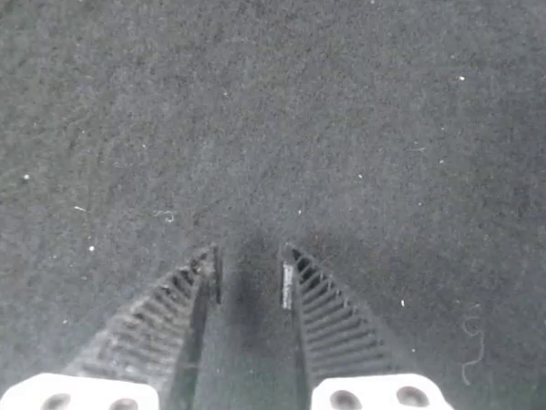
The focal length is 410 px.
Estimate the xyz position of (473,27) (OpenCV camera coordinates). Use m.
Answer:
(0.070, -0.062, 0.147)

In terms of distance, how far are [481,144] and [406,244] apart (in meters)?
0.04

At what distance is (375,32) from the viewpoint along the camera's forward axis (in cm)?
14.4

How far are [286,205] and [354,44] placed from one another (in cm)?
6.0

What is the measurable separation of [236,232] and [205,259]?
0.070 feet

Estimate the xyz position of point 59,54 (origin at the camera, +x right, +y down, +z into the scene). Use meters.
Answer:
(-0.071, -0.050, 0.136)

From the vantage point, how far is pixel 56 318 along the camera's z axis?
0.429 ft

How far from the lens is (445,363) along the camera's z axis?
0.14m

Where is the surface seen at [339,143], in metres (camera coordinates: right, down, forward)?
(0.023, -0.021, 0.141)

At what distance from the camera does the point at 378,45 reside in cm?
14.4

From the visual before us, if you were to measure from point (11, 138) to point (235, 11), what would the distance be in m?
0.09

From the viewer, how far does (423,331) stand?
13.9 cm

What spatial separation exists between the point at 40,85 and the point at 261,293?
3.94 inches

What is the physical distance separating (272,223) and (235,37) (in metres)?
0.06

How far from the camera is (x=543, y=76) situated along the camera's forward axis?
0.15 meters

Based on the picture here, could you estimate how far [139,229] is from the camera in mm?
134

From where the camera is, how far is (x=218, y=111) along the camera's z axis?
13.8 centimetres

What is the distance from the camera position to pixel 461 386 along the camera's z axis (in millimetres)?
139
